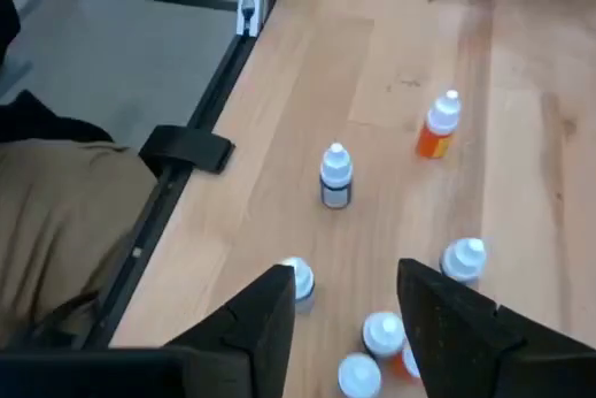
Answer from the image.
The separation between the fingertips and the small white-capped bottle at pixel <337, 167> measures 0.09 metres.
